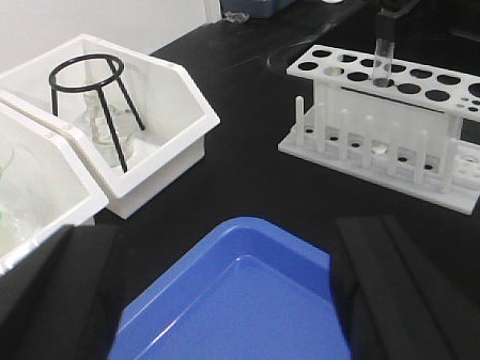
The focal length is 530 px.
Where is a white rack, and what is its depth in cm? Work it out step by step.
Pixel: (393, 136)
Edge pixels: (374, 181), (404, 61)
Apparent size = √((404 − 374)² + (181 − 61)²) = 124 px
Actual size ≈ 13.9 cm
Distance = focal length × actual size ÷ apparent size = 530 × 13.9 ÷ 124 = 59.4 cm
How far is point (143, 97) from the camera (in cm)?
66.6
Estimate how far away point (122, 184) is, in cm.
52.3
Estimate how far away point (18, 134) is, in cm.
54.6
